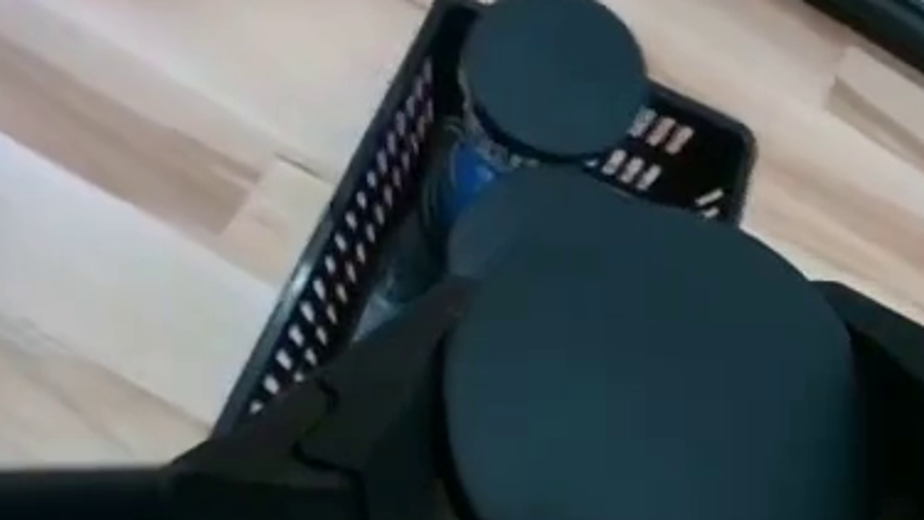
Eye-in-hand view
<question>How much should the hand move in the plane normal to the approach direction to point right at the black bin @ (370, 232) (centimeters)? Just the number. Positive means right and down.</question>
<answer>-7.0, 4.5</answer>
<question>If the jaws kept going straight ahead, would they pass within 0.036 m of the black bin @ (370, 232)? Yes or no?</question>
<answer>No.</answer>
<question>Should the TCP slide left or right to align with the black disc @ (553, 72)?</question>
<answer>left</answer>
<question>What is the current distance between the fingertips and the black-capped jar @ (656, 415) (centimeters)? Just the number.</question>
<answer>3.3</answer>
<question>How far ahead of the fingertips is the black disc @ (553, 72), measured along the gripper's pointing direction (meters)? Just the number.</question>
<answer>0.092</answer>
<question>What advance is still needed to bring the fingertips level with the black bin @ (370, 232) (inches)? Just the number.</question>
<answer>4.9</answer>
